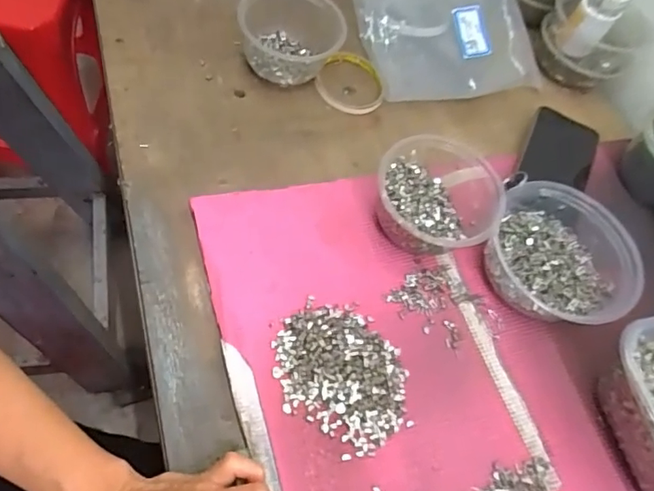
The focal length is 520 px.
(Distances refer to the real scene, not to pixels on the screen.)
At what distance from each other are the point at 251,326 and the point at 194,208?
0.403 ft

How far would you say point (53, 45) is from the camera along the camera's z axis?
91.6cm

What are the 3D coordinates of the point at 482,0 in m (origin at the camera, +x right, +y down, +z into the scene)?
(0.186, -0.299, 0.668)

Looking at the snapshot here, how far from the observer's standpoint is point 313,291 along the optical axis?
46.1 cm

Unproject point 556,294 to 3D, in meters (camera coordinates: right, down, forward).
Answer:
(0.198, 0.044, 0.487)

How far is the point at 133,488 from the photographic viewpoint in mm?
351

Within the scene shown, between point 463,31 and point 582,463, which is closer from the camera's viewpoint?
point 582,463

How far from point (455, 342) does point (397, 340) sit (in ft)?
0.18

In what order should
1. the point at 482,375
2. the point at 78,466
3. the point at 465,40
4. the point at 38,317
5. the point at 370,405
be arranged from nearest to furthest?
the point at 78,466 < the point at 370,405 < the point at 482,375 < the point at 465,40 < the point at 38,317

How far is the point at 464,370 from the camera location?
0.47 meters

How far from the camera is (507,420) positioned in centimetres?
45.7

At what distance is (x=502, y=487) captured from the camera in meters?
0.42

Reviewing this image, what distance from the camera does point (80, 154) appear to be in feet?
2.87

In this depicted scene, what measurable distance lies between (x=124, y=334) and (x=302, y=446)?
2.484 ft

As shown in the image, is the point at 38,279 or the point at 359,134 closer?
the point at 359,134

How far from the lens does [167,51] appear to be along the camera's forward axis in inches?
21.97

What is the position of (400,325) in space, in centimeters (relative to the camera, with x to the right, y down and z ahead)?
(6.3, 7.1, 47.1)

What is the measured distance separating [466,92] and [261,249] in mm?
334

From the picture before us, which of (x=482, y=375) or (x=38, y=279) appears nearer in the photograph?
(x=482, y=375)

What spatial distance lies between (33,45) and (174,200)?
2.156 feet

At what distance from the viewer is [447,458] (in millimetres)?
426

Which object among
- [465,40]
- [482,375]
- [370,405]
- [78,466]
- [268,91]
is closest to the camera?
[78,466]

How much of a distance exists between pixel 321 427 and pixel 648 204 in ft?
1.50
